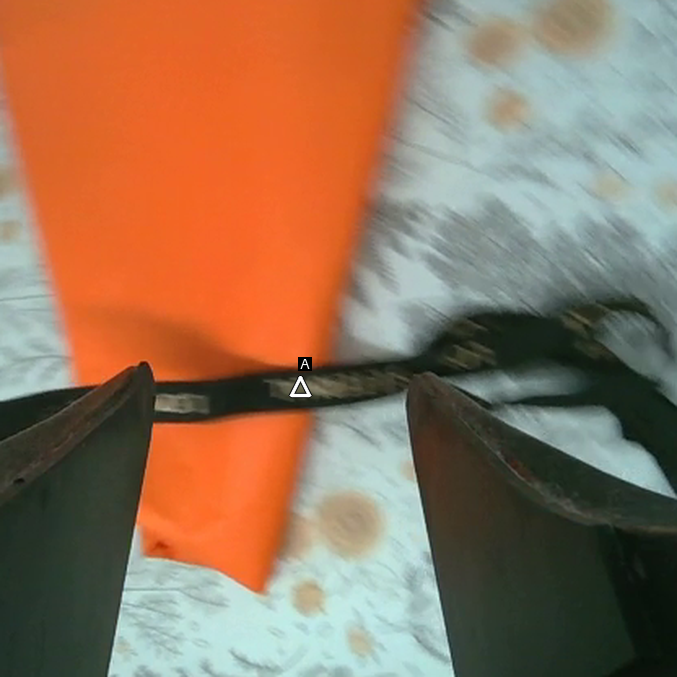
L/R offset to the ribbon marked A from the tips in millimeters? right by 9 mm
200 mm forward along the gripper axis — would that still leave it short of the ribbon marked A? no
